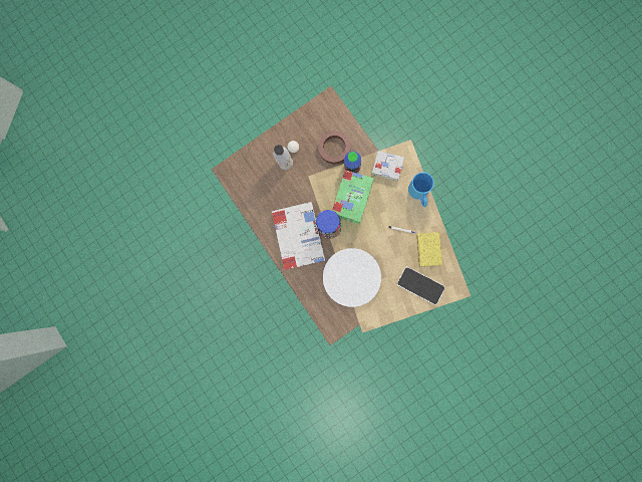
1. Would you say the spot at pixel <269, 298> or the bottle at <283, 157> is farther from the camera?
the spot at pixel <269, 298>
2. Roughly how far is the plate at <351, 277> from the sponge at <429, 249> in the actual scene?
approximately 0.27 m
3. Give me the depth of the plate at <351, 277>.
approximately 1.42 m
4. Range to the sponge at <429, 249>?
approximately 1.39 m
5. Determine whether the spot at pixel <98, 208> is positioned farther from the camera than the spot at pixel <268, 206>.
yes
6. Depth check: which is nearer the camera, the spot at pixel <383, 142> or the spot at pixel <431, 250>?
the spot at pixel <431, 250>
